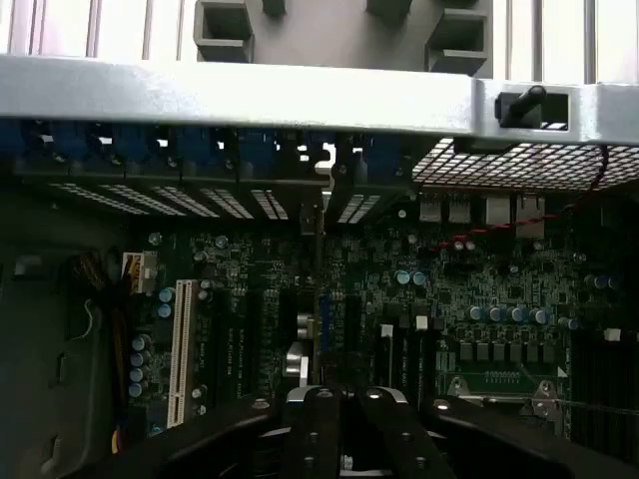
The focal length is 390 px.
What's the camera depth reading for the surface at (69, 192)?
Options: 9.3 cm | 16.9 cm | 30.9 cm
16.9 cm
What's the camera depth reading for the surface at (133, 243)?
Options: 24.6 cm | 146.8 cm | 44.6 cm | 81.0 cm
24.6 cm
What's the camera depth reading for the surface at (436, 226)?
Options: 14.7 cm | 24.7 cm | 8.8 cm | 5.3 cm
24.7 cm
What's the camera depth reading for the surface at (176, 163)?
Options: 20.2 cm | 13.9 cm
13.9 cm
